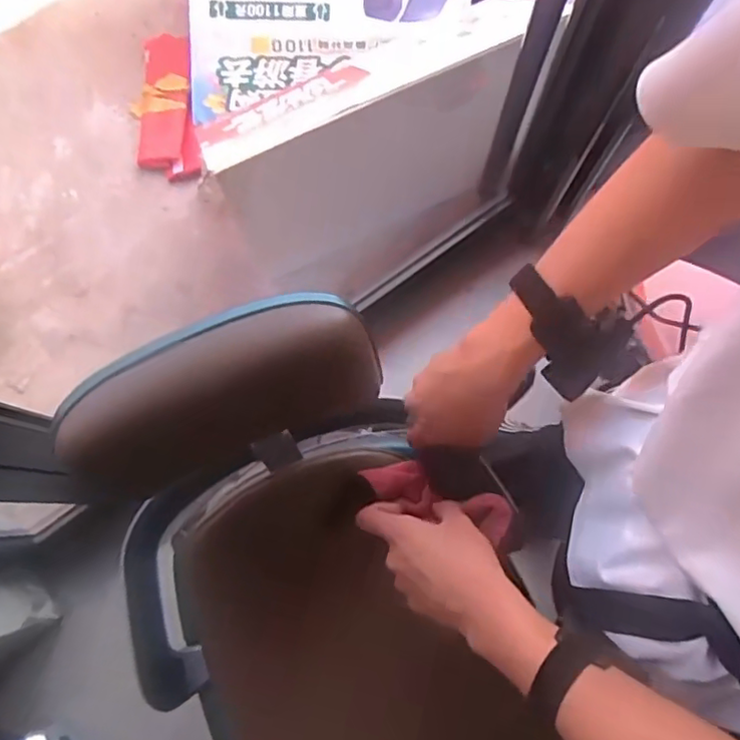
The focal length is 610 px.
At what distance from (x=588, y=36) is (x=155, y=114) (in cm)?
112.9

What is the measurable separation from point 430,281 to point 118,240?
2.739ft

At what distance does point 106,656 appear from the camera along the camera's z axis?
1.46 m

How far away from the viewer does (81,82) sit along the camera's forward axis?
5.889ft

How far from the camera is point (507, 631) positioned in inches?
16.52

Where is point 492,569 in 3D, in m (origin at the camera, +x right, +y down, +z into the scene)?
(0.092, 0.149, 0.457)

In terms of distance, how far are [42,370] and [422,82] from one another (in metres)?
1.13

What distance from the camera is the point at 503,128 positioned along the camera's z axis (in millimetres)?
1422

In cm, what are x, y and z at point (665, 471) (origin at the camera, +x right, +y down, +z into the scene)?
(17.7, 6.1, 36.2)

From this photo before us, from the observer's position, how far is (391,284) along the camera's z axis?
4.924 ft

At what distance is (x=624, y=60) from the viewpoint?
1.17 m

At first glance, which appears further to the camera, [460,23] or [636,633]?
[460,23]

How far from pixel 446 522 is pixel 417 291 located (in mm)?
1061

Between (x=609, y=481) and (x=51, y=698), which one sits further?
(x=51, y=698)

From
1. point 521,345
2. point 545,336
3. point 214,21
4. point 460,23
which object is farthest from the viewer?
point 214,21

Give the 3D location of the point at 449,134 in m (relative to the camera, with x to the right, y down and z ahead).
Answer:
(0.186, -0.543, 1.417)

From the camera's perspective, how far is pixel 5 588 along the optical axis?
1.26 m

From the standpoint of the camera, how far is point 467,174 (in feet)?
4.97

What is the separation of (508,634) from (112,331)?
1.45 metres

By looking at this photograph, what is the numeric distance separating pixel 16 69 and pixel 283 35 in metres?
0.76

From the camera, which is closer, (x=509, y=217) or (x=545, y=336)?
(x=545, y=336)

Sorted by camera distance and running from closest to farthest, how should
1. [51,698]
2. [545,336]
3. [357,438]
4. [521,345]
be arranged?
[521,345] → [545,336] → [357,438] → [51,698]

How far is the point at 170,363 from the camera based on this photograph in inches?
16.39
